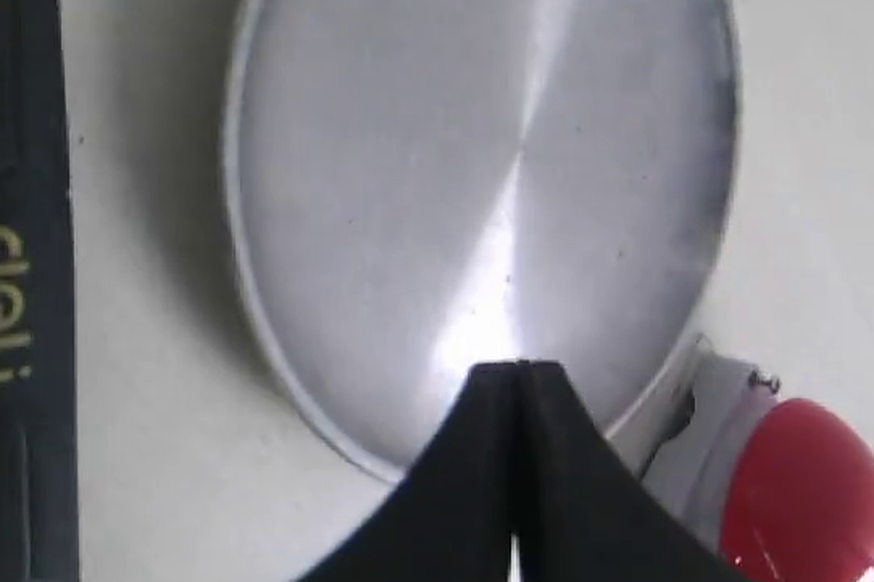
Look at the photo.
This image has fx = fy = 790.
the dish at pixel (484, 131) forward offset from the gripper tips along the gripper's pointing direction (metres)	0.124
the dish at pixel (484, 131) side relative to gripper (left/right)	left
